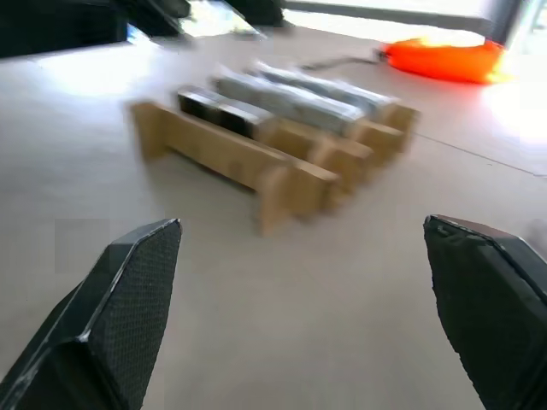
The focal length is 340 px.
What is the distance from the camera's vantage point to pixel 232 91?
30.8 cm

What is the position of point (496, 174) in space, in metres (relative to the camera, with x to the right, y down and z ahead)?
(0.183, -0.024, 0.270)

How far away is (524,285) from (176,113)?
25.4cm

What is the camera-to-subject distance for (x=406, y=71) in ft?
1.697

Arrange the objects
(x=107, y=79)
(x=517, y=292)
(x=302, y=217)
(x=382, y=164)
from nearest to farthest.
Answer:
(x=517, y=292)
(x=302, y=217)
(x=382, y=164)
(x=107, y=79)

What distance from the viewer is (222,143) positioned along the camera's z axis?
24.4 cm

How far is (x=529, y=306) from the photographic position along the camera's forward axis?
2.33 inches

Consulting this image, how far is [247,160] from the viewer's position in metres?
0.234

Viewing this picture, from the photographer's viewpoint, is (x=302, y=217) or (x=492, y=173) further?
(x=492, y=173)

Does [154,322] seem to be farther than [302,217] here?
No

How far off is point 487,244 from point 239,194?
18.8cm

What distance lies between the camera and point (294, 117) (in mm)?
274

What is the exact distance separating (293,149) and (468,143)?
0.180 meters

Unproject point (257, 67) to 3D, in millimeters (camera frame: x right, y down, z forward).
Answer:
(-12, -138, 338)

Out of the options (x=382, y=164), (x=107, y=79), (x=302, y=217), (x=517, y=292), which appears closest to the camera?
(x=517, y=292)

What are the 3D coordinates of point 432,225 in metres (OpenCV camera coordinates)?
(0.045, 0.006, 0.093)

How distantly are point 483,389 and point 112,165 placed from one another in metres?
0.272

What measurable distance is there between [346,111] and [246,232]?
120 mm

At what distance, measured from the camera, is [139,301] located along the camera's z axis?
0.071m

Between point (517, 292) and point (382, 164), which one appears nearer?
point (517, 292)

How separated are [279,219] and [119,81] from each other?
350 mm

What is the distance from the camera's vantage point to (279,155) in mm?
217

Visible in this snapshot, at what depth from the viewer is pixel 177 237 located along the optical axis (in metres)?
0.098
